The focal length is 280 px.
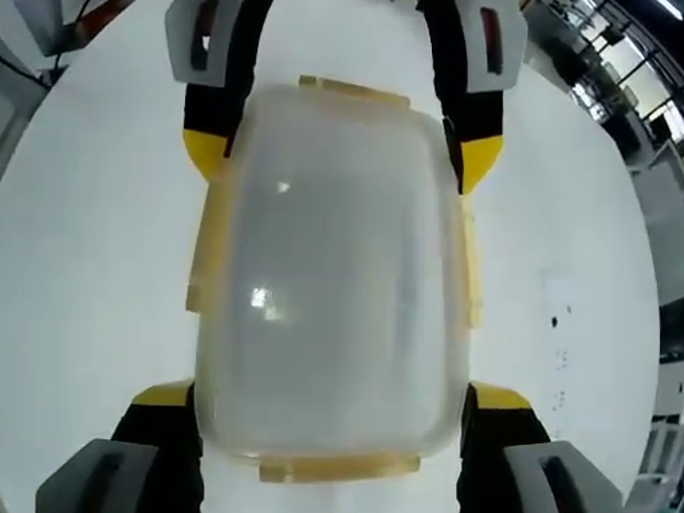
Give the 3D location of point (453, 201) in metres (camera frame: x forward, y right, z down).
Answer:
(0.174, 0.074, -0.036)

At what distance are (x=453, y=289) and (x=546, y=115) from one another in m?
0.414

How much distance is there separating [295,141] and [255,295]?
0.094 m

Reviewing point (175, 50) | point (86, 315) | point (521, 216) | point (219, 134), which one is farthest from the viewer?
point (521, 216)

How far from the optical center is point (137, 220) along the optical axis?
151 mm

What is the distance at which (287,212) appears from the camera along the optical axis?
152 millimetres

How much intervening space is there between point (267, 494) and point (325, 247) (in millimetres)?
159

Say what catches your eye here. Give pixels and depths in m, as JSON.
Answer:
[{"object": "container", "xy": [331, 272], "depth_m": 0.149}]

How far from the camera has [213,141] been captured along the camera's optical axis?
0.104m

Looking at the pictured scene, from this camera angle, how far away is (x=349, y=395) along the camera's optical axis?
13.3 cm

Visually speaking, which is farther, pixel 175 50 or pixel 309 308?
pixel 309 308

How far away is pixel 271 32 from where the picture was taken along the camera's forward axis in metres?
0.235

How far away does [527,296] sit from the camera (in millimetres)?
214

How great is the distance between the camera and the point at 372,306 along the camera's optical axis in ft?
0.489

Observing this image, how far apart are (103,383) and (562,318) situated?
390mm

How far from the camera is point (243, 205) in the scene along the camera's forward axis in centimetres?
14.8

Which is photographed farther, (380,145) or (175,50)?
(380,145)

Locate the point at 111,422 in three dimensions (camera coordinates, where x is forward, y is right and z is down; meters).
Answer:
(0.111, -0.143, 0.106)
